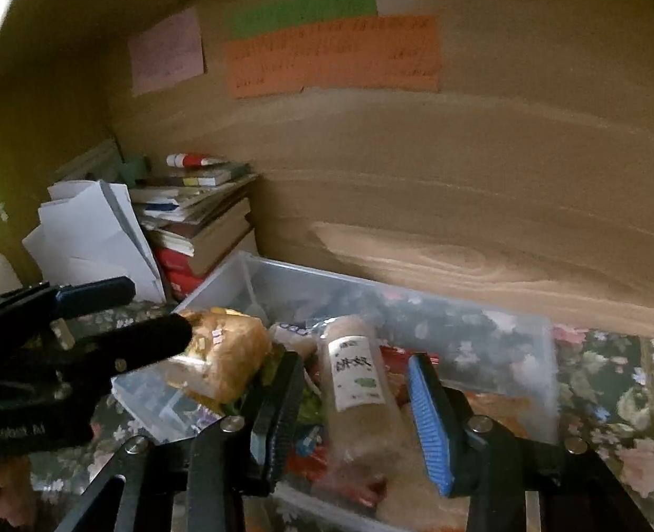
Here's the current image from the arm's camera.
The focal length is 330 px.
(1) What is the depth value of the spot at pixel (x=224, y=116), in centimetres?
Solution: That's 30.9 cm.
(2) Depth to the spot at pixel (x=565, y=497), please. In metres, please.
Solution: Somewhere near 0.042 m.
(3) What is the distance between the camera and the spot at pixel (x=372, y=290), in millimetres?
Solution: The camera is 242 mm from the spot at pixel (x=372, y=290).
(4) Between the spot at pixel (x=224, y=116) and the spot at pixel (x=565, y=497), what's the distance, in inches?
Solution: Looks like 14.7 in.
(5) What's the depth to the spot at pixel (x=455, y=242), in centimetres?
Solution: I'd estimate 27.7 cm.
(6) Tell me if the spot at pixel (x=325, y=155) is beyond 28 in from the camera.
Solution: no
